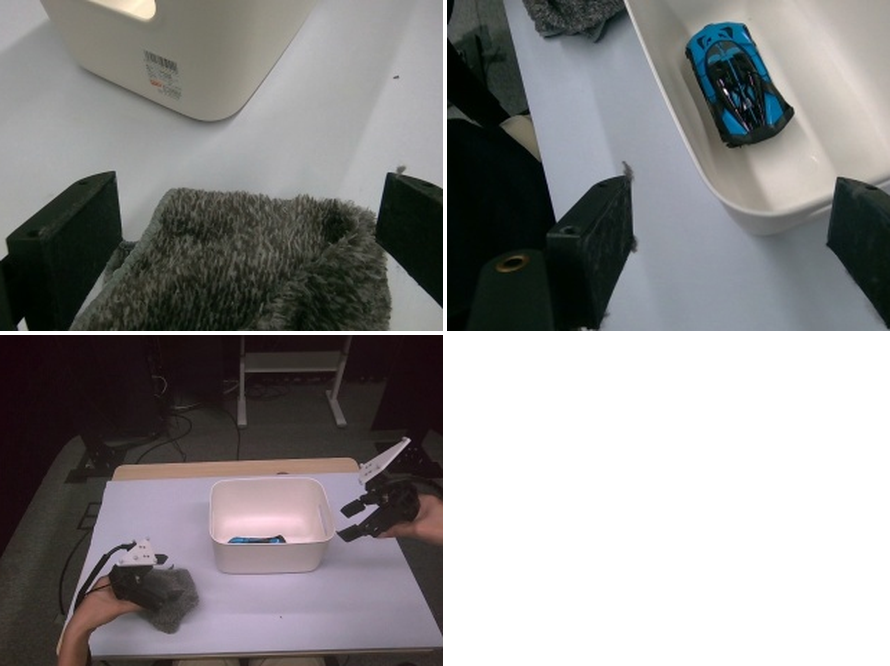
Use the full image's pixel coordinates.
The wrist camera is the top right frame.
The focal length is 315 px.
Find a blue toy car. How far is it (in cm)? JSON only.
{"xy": [738, 81], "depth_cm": 29.0}
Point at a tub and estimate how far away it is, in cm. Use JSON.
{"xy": [778, 171], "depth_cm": 29.9}
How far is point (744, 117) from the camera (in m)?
0.280
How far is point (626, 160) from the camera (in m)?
0.328
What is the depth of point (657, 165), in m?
0.320
